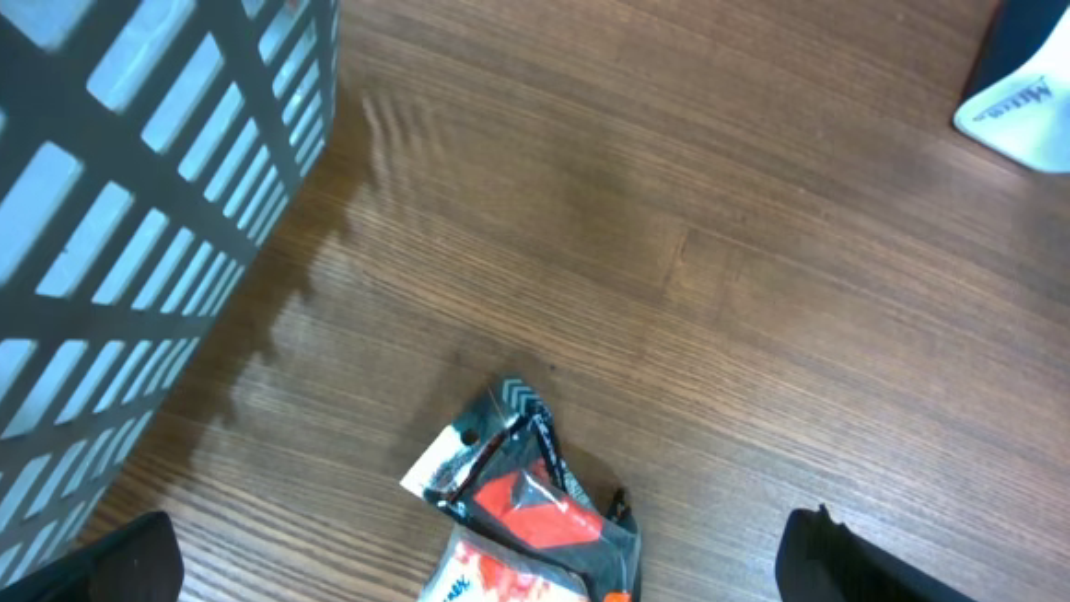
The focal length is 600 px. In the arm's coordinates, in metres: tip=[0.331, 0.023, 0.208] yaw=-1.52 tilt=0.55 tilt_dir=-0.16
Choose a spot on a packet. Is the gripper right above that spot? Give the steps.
Packet: at (490, 472)
Where the gripper would land: (426, 428)
Offset right in the picture ≈ 0.032 m
Offset up in the picture ≈ -0.021 m
Picture right, in the arm's axes = (cos(yaw), sin(yaw)) = (cos(-1.52), sin(-1.52)) = (0.051, -0.999)
Picture up, in the arm's axes = (-sin(yaw), cos(yaw)) = (0.999, 0.051)
Move = offset right * picture right + offset up * picture up = 0.032 * (0.051, -0.999) + (-0.021) * (0.999, 0.051) = (-0.019, -0.033) m
New position = tip + move = (0.331, 0.023) + (-0.019, -0.033) = (0.312, -0.010) m
Distance to move = sqrt((-0.019)^2 + (-0.033)^2) = 0.038 m
Lined up (within 0.02 m)? 0.038 >= 0.02, so no
